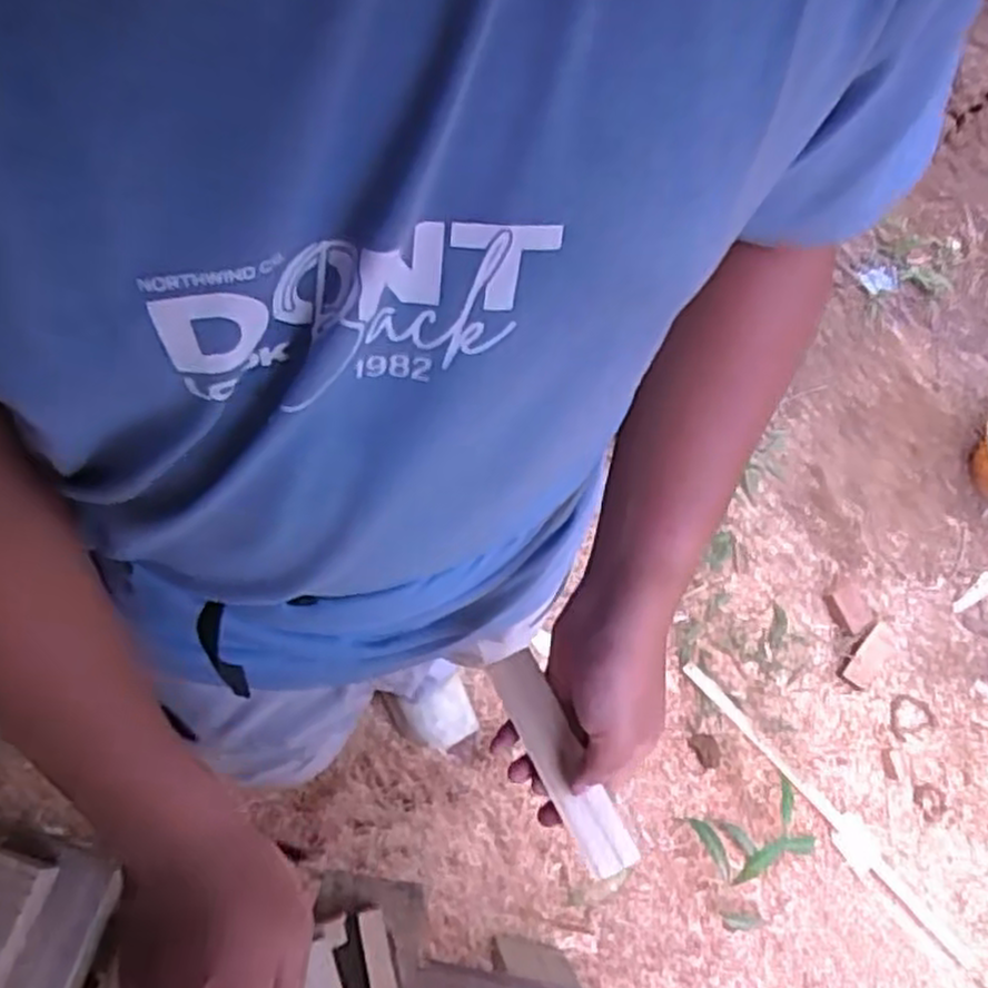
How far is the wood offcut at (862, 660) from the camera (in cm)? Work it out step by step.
Endpoints: (889, 628), (849, 685)
Actual size: about 14.6 cm
Apparent size = sqrt((889 - 849)^2 + (685 - 628)^2) = 70 px
Focal length: about 840 px
Distance from the camera = focal length * actual size / apparent size = 840 * 14.6 / 70 = 175.2 cm
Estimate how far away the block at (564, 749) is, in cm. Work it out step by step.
Endpoints: (503, 658), (620, 873)
Actual size: about 15.9 cm
Apparent size = sqrt((620 - 503)^2 + (873 - 658)^2) = 245 px
Distance from the camera = focal length * actual size / apparent size = 840 * 15.9 / 245 = 54.5 cm
